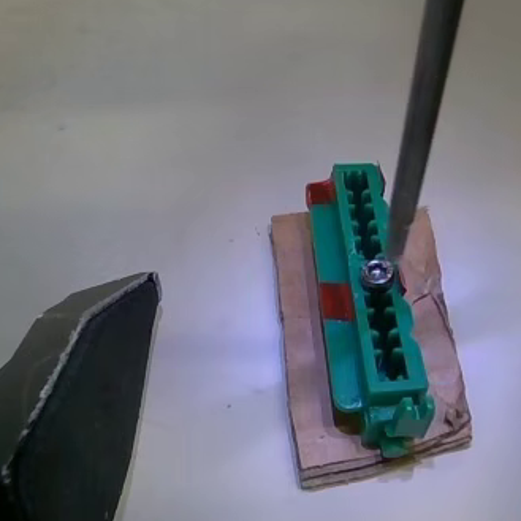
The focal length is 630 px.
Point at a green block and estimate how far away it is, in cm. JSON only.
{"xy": [374, 357], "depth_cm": 8.5}
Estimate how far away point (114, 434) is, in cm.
8.2
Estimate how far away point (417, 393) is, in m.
0.082
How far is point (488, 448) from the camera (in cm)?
9.1
